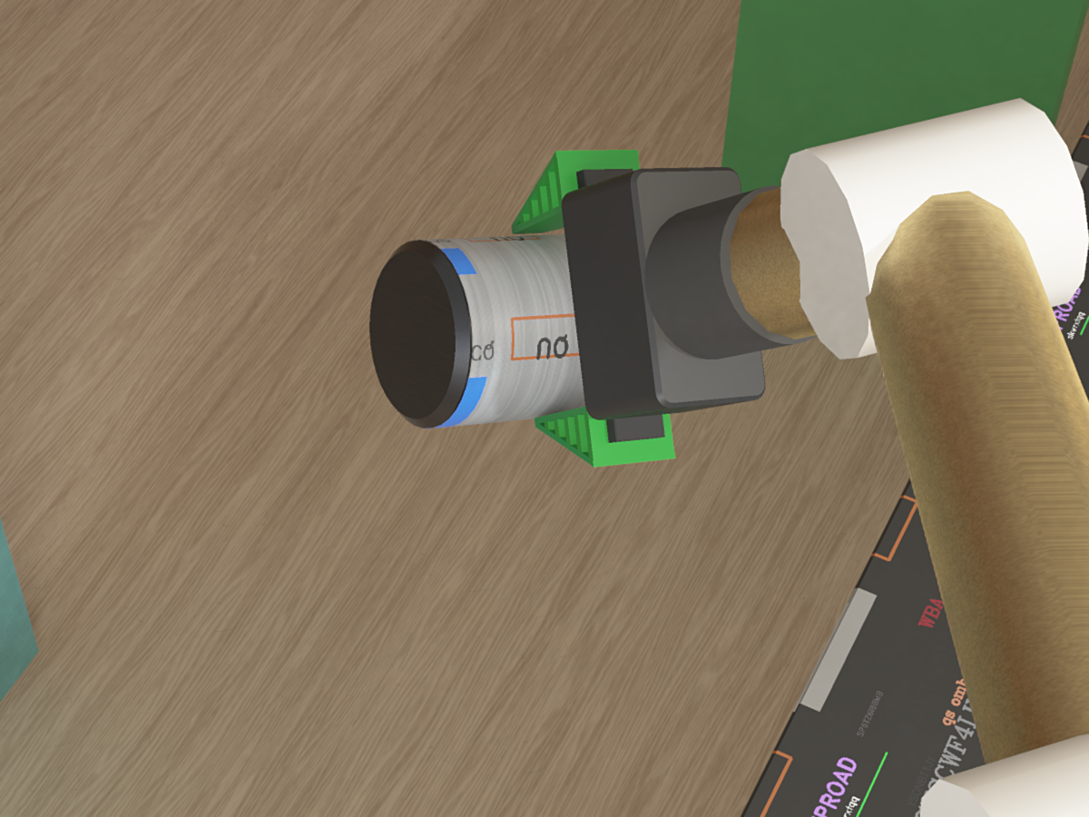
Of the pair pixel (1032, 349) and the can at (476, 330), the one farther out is the can at (476, 330).
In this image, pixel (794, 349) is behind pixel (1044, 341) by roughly 1861 millimeters.
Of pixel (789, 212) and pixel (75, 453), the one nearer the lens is pixel (789, 212).
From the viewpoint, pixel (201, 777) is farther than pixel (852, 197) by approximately 1461 millimeters.
